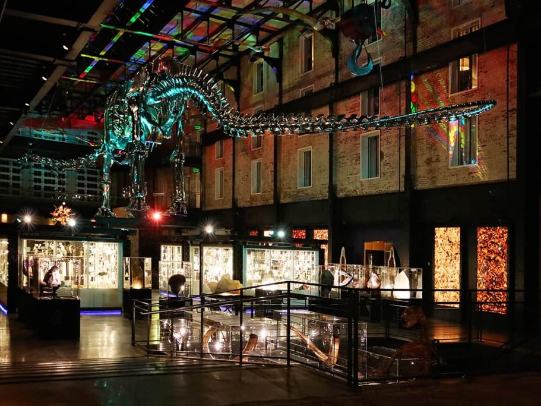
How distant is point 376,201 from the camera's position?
62.3 ft

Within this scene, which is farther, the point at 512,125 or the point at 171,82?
the point at 512,125

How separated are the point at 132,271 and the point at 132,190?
5.45 metres

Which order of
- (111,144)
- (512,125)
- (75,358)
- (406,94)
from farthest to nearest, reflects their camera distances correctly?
(406,94)
(512,125)
(111,144)
(75,358)

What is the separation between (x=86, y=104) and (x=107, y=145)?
2530 centimetres

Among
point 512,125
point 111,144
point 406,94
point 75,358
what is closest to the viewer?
point 75,358

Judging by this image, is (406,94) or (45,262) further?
(406,94)

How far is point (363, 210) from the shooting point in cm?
1954

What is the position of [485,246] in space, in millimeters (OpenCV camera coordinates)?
(5702, 1166, 15465)

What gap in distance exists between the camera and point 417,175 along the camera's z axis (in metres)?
17.4

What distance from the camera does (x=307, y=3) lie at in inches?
872

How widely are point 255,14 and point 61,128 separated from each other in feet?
54.6

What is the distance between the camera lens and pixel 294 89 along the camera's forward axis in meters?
23.3

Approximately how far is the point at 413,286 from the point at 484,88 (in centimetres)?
553

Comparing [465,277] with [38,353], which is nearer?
[38,353]

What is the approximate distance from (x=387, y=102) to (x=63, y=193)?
22.6 metres

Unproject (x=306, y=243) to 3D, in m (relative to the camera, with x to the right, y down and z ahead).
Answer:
(1.10, 1.23, 17.61)

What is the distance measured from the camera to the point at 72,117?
3457 centimetres

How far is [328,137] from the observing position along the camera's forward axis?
21295 millimetres

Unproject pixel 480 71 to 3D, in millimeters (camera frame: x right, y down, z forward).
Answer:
(5531, -3453, 15338)

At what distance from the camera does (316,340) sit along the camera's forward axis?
9.56 meters

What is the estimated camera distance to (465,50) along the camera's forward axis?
1560 centimetres

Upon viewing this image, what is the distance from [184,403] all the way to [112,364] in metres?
3.37
